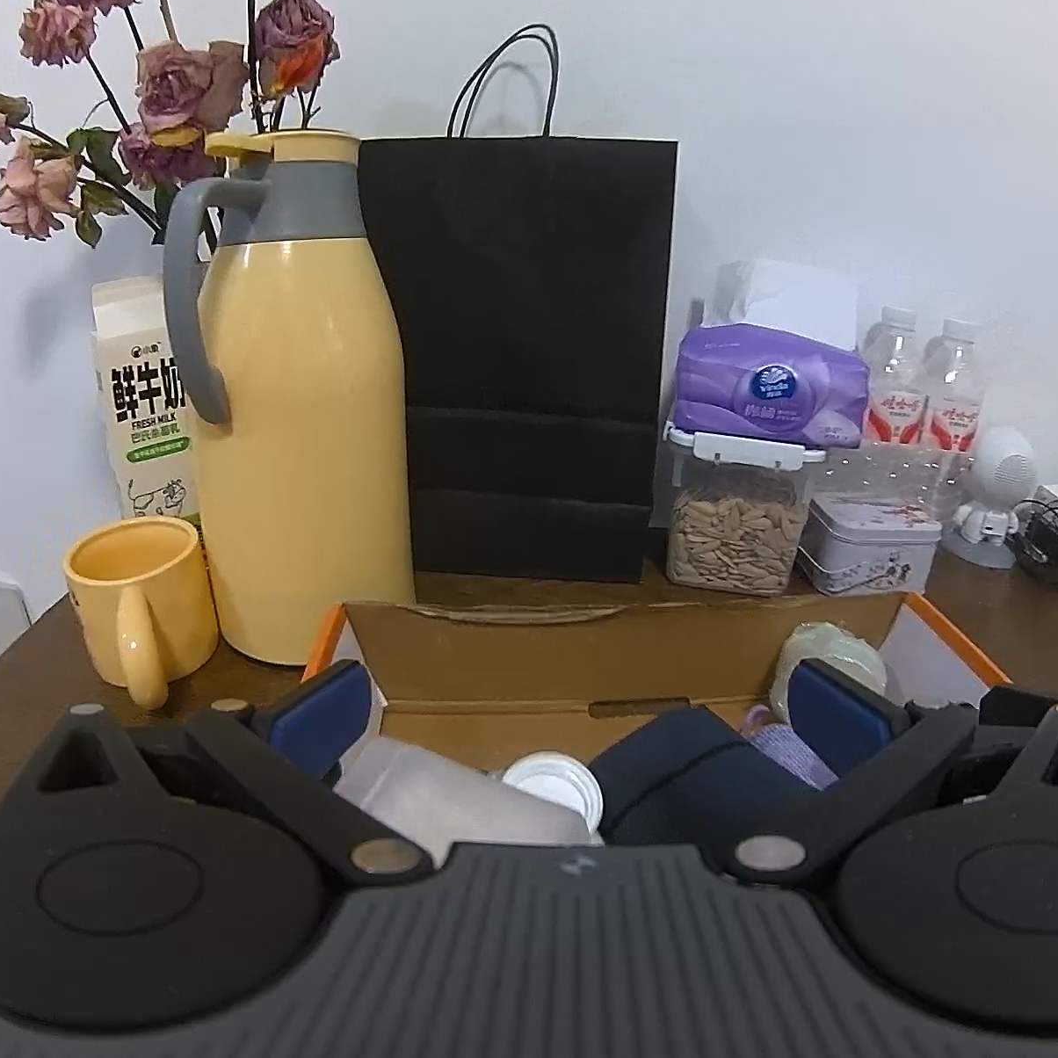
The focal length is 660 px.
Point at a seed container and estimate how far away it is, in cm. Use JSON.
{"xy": [740, 523], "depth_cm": 47.2}
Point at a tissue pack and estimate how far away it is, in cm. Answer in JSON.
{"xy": [771, 387], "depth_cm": 42.8}
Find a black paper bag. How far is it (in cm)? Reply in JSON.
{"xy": [533, 347], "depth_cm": 45.2}
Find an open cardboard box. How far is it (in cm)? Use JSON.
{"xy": [551, 650], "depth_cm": 33.9}
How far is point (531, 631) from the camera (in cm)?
33.3
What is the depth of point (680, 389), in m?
0.45
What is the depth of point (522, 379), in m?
0.46
